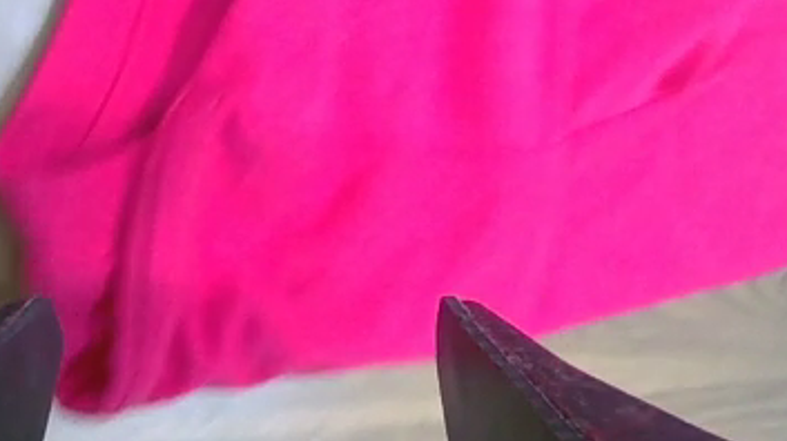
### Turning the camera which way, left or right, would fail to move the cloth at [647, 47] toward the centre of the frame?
left

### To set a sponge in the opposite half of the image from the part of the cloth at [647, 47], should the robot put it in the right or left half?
left

